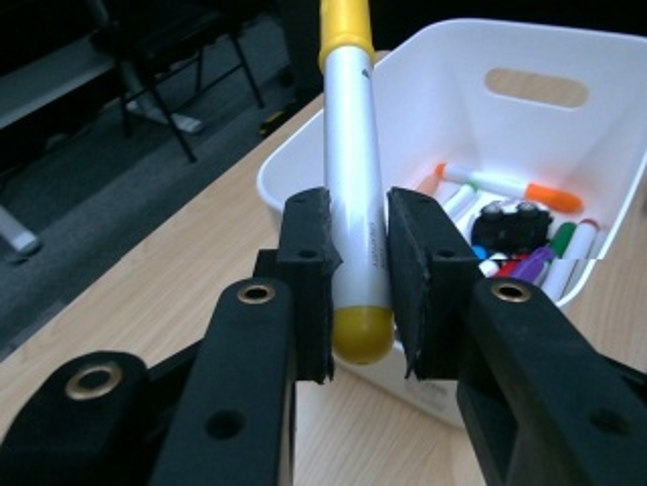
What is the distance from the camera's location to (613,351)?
29.9cm

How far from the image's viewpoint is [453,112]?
407 mm

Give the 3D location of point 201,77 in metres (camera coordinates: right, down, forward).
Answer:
(-0.624, -0.843, 2.248)

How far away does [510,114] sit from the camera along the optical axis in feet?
1.24

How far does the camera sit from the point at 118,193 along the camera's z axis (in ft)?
5.60

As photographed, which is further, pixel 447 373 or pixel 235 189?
pixel 235 189

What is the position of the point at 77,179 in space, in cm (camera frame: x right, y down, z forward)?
(-101.0, -26.2, 181.6)

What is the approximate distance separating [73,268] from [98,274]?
0.11 metres

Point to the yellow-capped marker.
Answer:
[350,173]

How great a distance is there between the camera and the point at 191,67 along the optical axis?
7.783 feet

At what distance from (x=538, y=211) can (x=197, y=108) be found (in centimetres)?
199.8

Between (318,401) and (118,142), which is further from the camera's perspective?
(118,142)

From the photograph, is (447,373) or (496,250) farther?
(496,250)

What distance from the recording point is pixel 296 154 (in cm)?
28.0

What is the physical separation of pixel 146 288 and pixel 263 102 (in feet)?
5.74

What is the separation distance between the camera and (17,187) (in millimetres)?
1846

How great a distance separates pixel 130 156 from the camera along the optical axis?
187.4 centimetres

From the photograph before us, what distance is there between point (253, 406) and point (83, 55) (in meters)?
2.19
